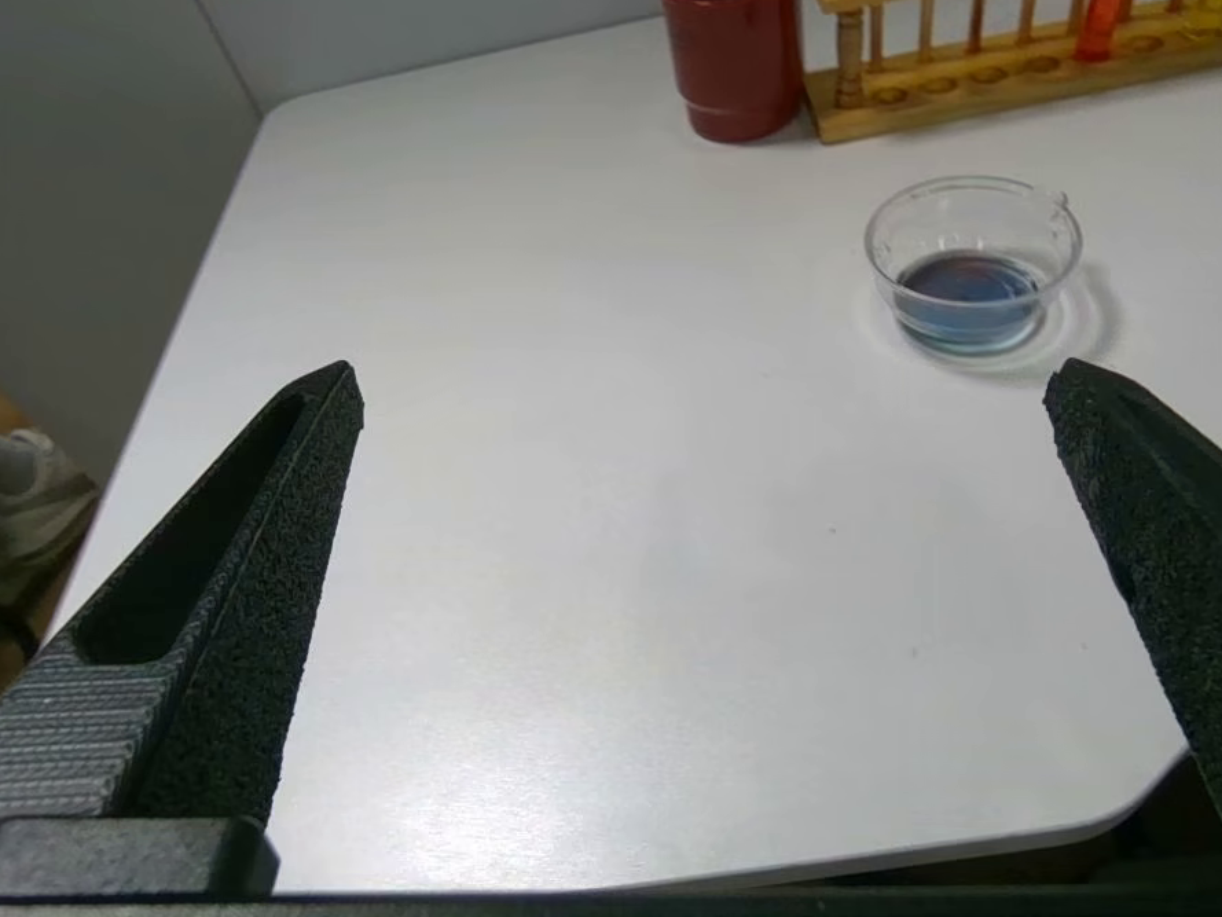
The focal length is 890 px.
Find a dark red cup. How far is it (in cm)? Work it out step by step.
Position in the image: (737, 94)
Endpoints: (671, 41), (800, 41)
Apparent size = 800 - 671 = 129 px
Real size ≈ 7.5 cm
Distance = focal length · real size / apparent size = 890 · 7.5 / 129 = 51.7 cm
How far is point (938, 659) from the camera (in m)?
0.295
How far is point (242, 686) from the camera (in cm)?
8.5
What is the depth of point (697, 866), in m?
0.267
